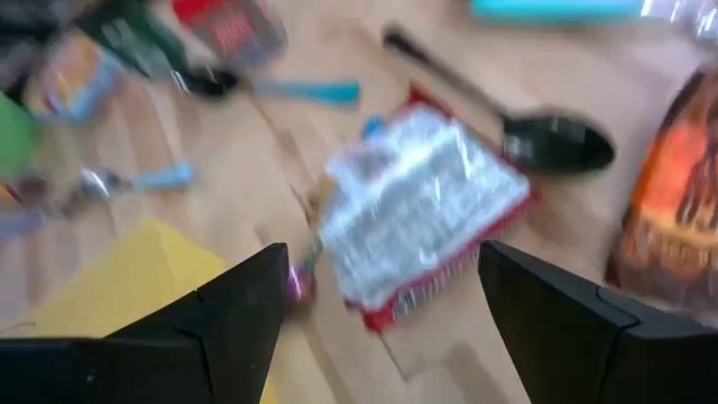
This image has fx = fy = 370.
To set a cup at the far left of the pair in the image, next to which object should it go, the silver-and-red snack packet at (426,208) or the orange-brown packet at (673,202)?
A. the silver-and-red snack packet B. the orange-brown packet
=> A
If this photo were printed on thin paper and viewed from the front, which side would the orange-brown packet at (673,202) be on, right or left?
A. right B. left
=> A
